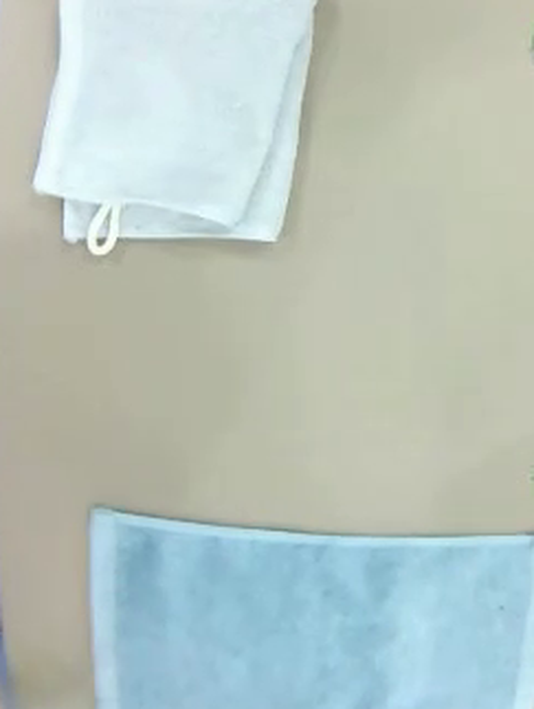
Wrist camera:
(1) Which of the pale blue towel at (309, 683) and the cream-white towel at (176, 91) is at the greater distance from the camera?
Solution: pale blue towel
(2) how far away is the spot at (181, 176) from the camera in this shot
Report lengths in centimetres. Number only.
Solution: 50.1
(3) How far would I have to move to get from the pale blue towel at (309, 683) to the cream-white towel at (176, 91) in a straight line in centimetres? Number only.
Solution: 44.6
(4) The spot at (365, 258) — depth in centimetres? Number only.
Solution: 53.0
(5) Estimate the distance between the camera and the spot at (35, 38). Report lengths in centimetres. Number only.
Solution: 52.8
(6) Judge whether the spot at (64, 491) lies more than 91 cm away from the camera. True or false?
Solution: false
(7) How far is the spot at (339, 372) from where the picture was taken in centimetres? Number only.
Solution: 54.5
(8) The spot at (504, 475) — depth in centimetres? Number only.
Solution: 54.6
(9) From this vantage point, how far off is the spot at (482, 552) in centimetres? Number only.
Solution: 55.7
